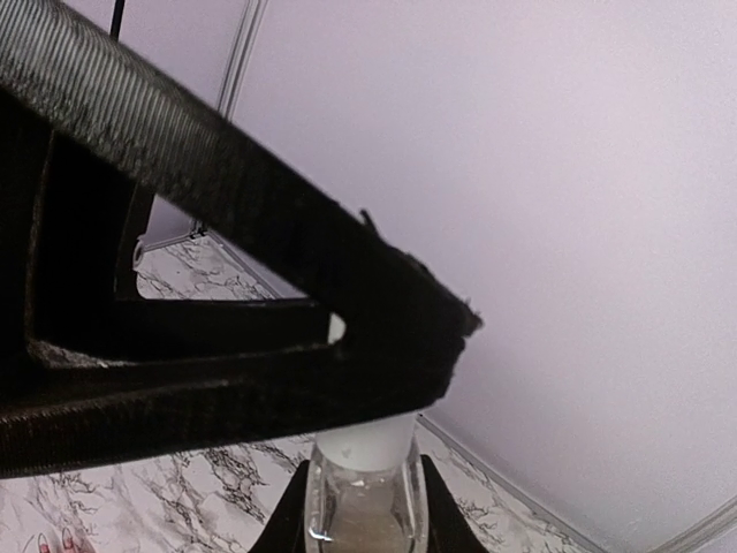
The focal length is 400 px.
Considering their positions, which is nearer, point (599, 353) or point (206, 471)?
point (206, 471)

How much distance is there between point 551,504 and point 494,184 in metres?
0.553

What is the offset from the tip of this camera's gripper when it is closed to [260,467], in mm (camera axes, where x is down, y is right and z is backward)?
(209, -132, -386)

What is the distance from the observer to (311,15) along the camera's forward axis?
1.998 ft

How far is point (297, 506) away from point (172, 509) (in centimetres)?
44.8

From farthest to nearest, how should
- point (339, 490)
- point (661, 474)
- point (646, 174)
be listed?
point (661, 474) → point (646, 174) → point (339, 490)

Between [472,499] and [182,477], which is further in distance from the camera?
[472,499]

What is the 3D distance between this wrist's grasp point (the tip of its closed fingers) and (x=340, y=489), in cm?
3.0

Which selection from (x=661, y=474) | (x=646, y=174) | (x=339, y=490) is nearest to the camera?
(x=339, y=490)

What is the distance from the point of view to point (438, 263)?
59.7 centimetres

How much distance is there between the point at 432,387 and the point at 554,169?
0.507 meters

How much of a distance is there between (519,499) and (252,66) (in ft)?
3.130

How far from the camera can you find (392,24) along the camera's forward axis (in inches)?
21.07

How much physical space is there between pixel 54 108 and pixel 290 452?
1.841ft

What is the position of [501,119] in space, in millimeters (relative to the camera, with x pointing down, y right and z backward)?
(-208, 195, -488)

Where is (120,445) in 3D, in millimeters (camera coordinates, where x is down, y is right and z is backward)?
(20, -28, -38)

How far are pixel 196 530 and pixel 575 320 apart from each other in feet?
1.833

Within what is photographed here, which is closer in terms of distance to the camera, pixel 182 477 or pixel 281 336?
pixel 281 336

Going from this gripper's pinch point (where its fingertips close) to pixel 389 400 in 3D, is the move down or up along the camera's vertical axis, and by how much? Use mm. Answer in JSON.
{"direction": "up", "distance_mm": 36}

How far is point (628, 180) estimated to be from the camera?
40.9cm

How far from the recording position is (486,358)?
0.585 m

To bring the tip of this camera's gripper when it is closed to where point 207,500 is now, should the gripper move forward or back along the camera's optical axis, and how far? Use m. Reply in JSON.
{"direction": "forward", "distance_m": 0.317}

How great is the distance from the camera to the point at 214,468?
450 mm

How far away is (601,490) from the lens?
1.657 feet

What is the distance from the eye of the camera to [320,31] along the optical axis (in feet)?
1.995

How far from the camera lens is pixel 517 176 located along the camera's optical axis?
0.497 meters

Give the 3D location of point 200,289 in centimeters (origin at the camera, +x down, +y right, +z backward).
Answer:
(3.2, -29.8, -71.4)
